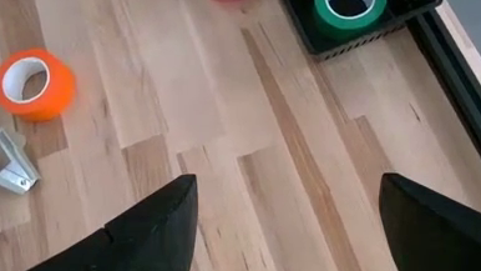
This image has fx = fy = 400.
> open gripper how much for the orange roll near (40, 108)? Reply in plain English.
Width-wise, the orange roll near (40, 108) comes in at 6.6 centimetres.
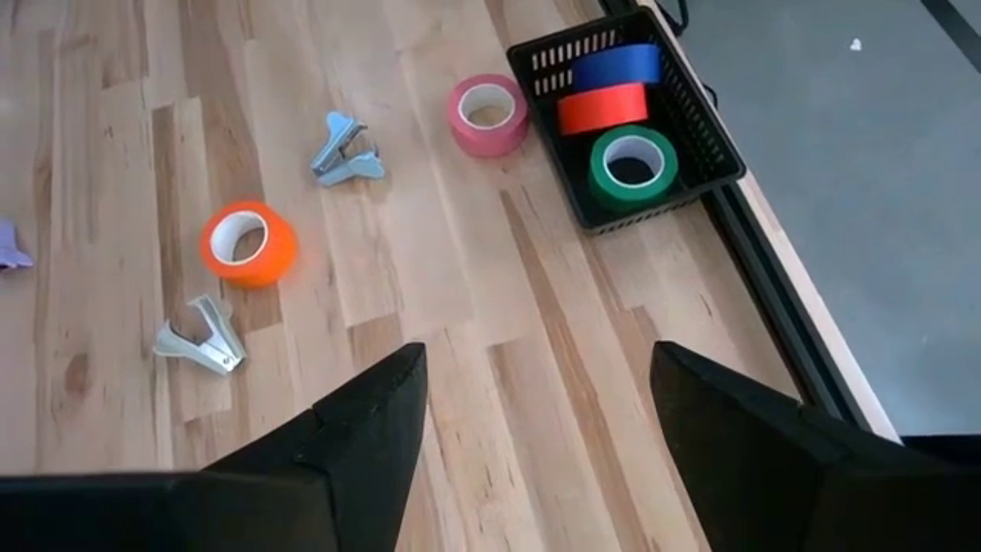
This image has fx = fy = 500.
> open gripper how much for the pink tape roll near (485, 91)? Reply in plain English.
Width-wise, the pink tape roll near (485, 91) comes in at 6.1 centimetres.
